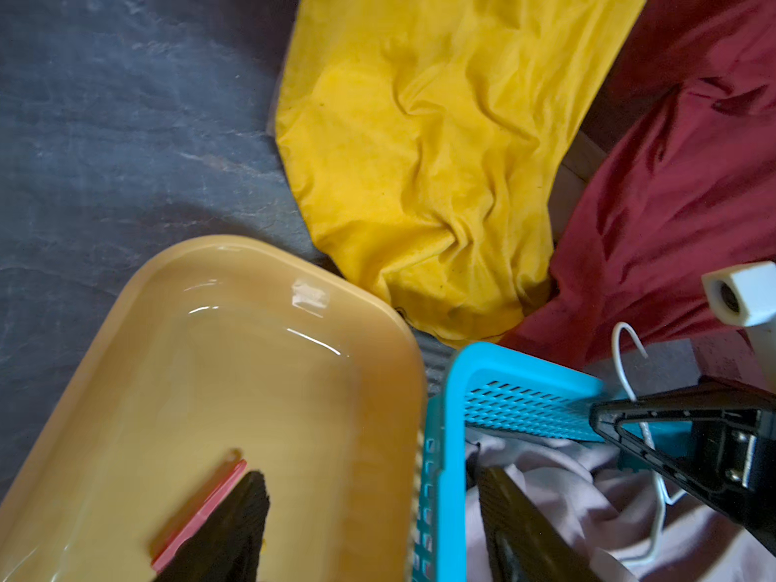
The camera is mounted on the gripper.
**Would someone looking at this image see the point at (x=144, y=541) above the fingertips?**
No.

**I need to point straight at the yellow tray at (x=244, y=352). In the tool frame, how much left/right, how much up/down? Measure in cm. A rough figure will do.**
It's 8 cm to the left and 4 cm down in the gripper's frame.

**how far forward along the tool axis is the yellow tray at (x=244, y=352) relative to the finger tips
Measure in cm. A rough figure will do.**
11 cm forward.

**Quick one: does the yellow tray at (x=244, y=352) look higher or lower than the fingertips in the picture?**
In the picture, the yellow tray at (x=244, y=352) appears higher than the fingertips.

